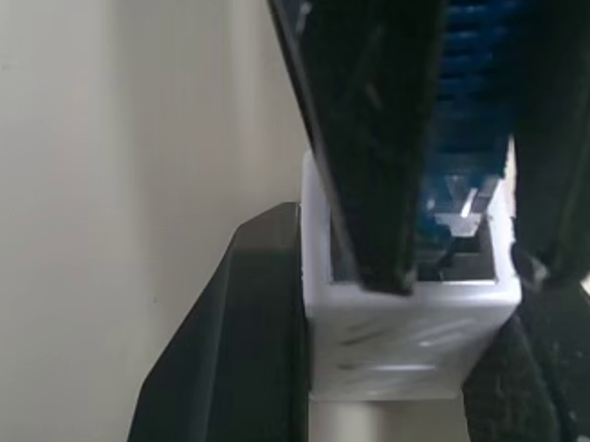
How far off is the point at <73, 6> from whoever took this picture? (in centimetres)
11.1 cm, roughly.
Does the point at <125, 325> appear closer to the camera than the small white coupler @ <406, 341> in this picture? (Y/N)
N
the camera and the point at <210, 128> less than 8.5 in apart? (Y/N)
Y
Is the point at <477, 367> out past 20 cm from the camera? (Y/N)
N
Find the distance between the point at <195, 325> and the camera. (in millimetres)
Maybe 69 mm.
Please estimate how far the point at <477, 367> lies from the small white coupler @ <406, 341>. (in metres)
That's roughly 0.010 m.
